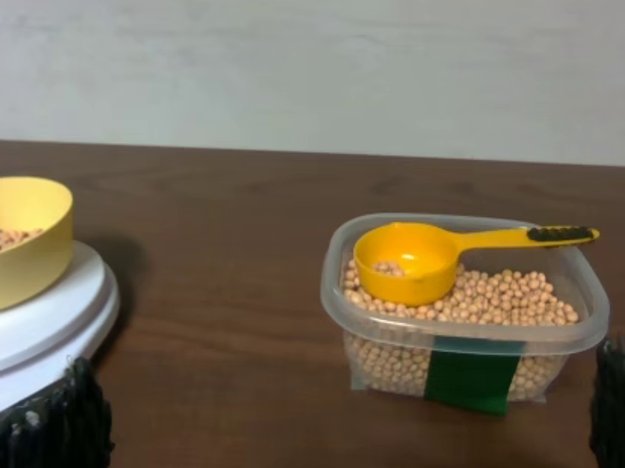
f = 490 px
axial distance tip to the yellow scoop ... 218 mm
the yellow scoop left-right relation to gripper ... Right
